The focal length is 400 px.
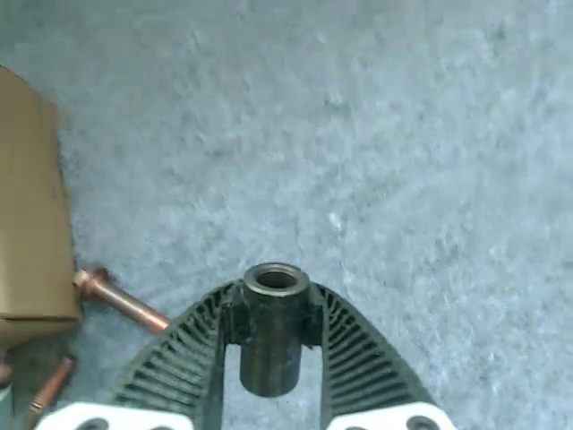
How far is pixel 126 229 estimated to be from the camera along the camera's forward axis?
0.778 ft

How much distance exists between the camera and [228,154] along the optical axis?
0.233 m

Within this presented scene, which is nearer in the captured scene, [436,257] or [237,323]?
[237,323]

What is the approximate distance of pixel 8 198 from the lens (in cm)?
20.4

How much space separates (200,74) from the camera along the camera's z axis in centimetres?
24.9

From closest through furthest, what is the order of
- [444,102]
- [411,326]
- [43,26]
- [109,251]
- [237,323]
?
1. [237,323]
2. [411,326]
3. [444,102]
4. [109,251]
5. [43,26]

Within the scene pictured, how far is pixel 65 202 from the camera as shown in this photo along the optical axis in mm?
248

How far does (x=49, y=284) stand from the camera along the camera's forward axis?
21.3 cm

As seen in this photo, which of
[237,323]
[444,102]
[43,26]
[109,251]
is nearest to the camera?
[237,323]

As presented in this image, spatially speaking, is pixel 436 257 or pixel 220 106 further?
pixel 220 106

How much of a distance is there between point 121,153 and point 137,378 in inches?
7.66

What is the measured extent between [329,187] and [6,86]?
0.192 m

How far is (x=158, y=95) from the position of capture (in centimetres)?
25.2

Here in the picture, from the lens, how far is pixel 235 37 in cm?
24.9

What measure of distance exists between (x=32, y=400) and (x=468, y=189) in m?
0.262

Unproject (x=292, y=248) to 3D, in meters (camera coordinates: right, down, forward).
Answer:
(-0.002, 0.018, 0.213)

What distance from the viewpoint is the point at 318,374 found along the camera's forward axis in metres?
0.196

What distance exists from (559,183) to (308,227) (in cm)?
12.3

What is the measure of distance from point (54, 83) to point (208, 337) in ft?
0.833

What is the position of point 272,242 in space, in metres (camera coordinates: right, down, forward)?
(-0.013, 0.014, 0.216)

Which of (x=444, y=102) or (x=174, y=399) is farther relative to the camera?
(x=444, y=102)

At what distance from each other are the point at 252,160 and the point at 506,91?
5.45 inches

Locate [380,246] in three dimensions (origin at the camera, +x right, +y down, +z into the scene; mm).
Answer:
(43, 16, 204)
